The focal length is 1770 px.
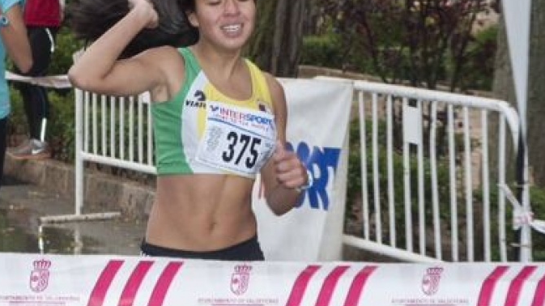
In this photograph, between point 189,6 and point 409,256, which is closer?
point 189,6

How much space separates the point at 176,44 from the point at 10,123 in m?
6.59

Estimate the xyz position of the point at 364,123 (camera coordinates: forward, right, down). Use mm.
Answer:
(8339, 430, -139)

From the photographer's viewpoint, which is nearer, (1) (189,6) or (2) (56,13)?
(1) (189,6)

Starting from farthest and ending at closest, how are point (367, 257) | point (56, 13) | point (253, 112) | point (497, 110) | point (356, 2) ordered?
point (356, 2) → point (56, 13) → point (367, 257) → point (497, 110) → point (253, 112)

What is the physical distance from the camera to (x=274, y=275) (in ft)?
19.9

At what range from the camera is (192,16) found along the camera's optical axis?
19.7 ft

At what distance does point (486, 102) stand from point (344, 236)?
4.20 feet

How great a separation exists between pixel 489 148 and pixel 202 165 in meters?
4.50

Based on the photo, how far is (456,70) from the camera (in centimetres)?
1295

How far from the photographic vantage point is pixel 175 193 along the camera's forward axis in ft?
19.4

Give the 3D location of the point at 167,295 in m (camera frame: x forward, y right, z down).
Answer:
(5.86, -0.35, 0.47)

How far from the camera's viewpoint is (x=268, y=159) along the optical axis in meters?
5.94

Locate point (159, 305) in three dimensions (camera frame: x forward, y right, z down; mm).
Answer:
(5860, -376, 506)

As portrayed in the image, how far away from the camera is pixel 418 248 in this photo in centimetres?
850

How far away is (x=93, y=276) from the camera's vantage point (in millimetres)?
6149

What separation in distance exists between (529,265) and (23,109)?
21.9 ft

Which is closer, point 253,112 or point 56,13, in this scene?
point 253,112

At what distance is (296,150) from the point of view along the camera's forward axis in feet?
27.4

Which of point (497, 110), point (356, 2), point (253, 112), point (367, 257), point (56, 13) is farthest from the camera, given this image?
point (356, 2)

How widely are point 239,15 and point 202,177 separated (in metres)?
0.56

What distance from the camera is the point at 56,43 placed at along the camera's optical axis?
1292 centimetres

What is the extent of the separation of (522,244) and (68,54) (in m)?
6.35
